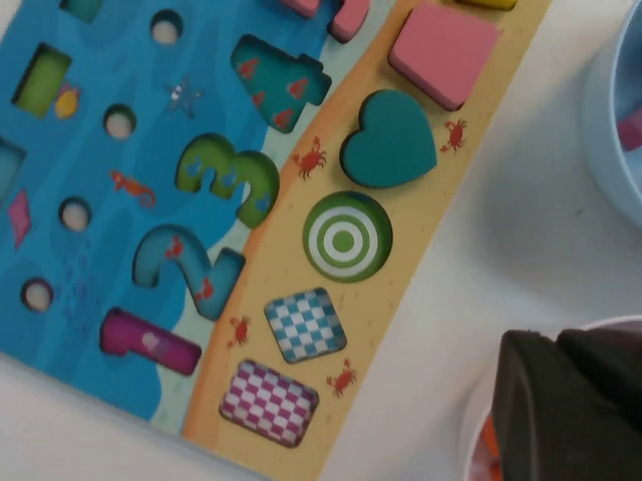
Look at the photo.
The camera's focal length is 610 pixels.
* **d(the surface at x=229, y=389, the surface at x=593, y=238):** 153 mm
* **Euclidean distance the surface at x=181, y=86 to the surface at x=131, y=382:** 114 mm
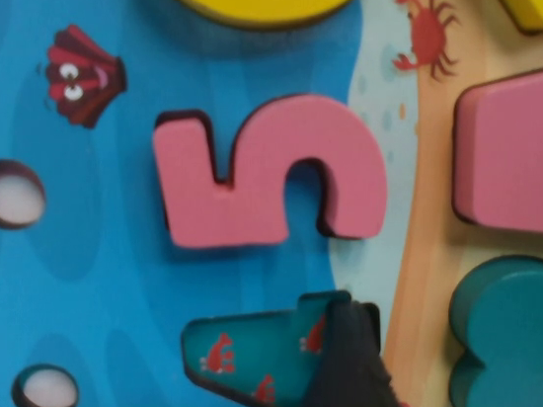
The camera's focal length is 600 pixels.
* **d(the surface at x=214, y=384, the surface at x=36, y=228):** 44 mm
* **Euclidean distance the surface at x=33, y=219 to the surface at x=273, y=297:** 45 mm
